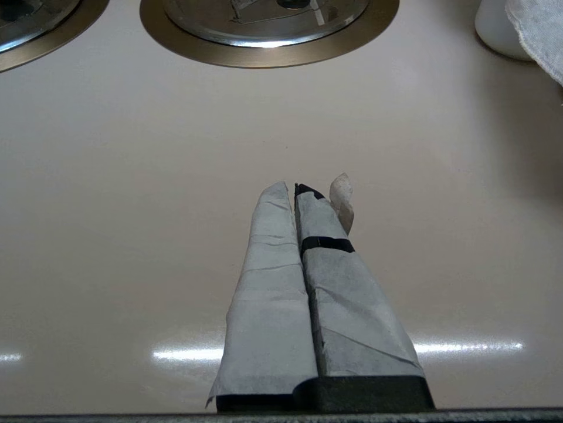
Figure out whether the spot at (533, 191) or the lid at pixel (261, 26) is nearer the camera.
the spot at (533, 191)
